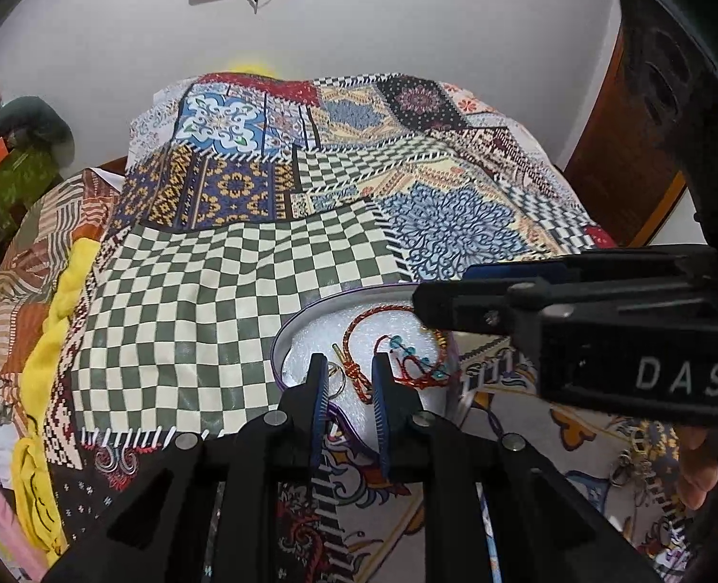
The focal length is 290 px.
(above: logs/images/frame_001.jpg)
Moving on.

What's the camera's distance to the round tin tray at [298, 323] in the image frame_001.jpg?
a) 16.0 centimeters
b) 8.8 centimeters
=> a
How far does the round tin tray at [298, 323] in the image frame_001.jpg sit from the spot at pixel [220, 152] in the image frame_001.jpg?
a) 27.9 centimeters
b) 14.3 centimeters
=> a
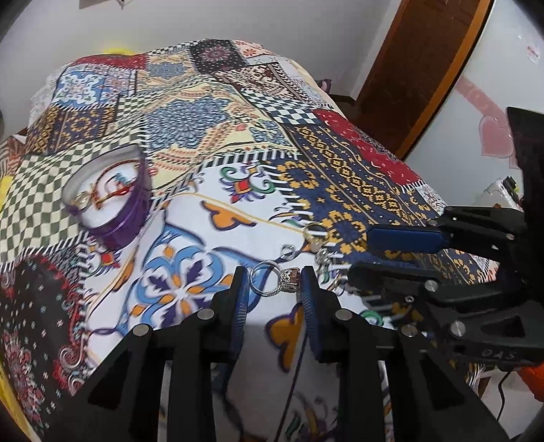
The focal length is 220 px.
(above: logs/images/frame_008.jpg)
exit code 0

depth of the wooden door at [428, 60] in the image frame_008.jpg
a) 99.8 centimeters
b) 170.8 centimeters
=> a
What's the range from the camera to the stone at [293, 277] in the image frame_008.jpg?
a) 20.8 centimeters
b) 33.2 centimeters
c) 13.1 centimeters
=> c
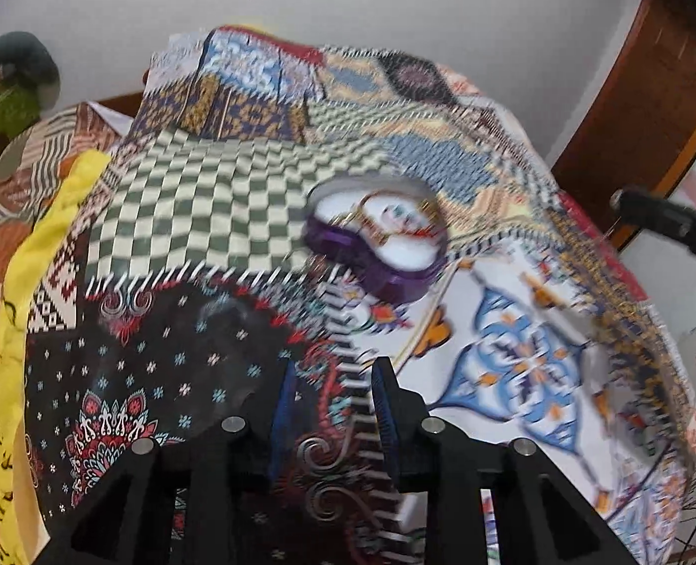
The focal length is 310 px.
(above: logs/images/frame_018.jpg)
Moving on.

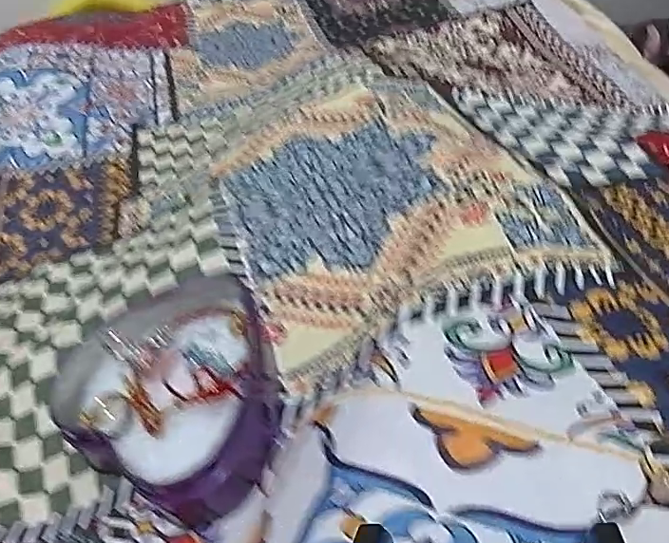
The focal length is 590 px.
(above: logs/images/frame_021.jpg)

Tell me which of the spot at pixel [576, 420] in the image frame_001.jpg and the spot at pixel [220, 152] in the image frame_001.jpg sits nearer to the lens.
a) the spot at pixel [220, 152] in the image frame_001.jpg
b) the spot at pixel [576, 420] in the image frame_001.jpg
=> b
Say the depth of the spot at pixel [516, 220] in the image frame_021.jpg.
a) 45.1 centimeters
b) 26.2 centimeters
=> b
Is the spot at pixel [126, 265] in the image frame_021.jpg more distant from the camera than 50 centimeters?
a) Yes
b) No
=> b
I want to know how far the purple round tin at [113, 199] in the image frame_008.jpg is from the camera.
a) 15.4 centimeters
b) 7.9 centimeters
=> a
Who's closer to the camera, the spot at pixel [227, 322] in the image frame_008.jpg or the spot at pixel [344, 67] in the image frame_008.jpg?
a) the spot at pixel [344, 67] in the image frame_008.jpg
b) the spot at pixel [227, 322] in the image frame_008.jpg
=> b
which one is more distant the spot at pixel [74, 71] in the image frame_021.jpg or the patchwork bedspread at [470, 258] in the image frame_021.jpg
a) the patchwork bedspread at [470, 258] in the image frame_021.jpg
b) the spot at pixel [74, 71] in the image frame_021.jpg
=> b
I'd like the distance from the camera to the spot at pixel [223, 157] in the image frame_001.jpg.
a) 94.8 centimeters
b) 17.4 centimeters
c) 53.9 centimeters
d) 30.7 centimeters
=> d
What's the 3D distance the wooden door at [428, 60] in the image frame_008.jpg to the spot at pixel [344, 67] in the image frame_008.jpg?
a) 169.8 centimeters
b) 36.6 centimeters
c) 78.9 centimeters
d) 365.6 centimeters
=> c
